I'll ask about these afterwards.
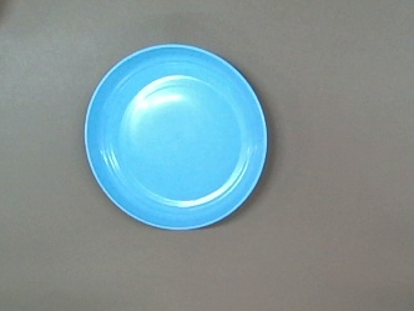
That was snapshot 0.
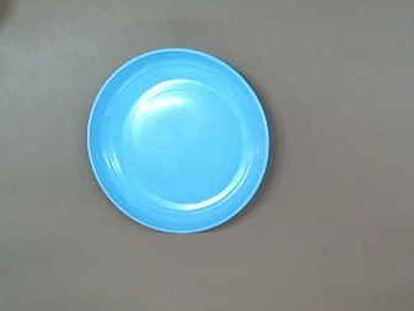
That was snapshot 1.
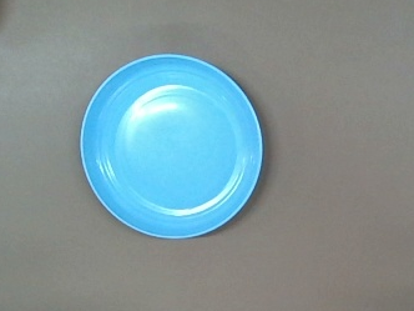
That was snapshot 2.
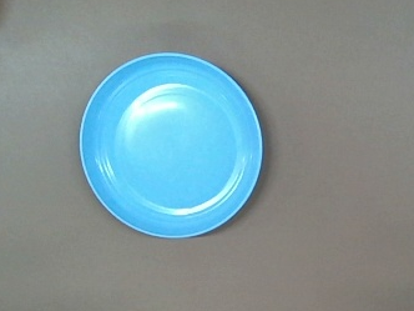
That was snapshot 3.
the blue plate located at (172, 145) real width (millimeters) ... 203
